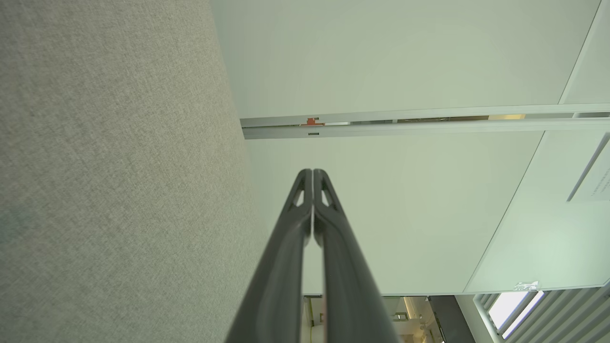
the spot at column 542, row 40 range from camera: 58cm
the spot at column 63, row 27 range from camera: 12cm
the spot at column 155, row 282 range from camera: 19cm
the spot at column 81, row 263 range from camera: 14cm
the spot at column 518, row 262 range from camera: 97cm
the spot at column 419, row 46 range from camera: 61cm
